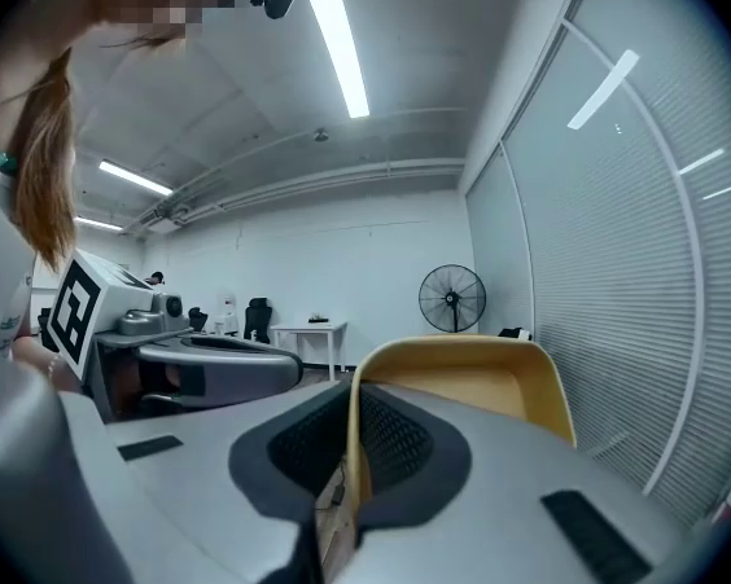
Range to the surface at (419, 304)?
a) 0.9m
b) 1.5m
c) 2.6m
c) 2.6m
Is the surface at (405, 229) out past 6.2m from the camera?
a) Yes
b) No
b) No
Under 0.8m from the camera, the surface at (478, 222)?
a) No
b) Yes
a) No
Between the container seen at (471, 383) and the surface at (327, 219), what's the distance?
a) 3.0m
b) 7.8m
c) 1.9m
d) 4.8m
a) 3.0m
